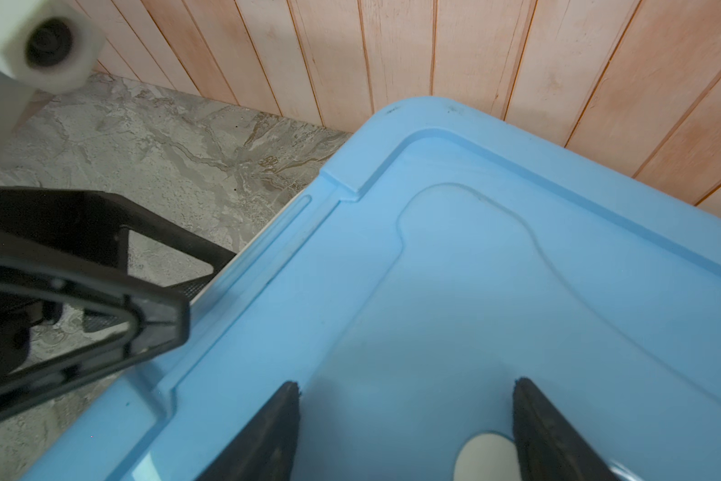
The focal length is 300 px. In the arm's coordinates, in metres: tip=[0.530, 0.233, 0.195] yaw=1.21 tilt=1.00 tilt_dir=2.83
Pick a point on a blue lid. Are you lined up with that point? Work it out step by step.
Blue lid: pixel (466, 261)
Where the gripper would land if it went straight down: (402, 398)
Error right in the image ≈ 0.026 m
Error up in the image ≈ 0.043 m
Image right, in the arm's axes = (cos(yaw), sin(yaw)) = (cos(1.21), sin(1.21)) = (0.353, 0.936)
Image up, in the arm's axes = (-sin(yaw), cos(yaw)) = (-0.936, 0.353)
Move = error right * image right + error up * image up = 0.026 * (0.353, 0.936) + 0.043 * (-0.936, 0.353) = (-0.031, 0.040) m
New position = tip + move = (0.530, 0.233) + (-0.031, 0.040) = (0.499, 0.273) m
Distance to move = sqrt((-0.031)^2 + 0.040^2) = 0.051 m
Lined up (within 0.02 m)? 0.051 >= 0.02, so no
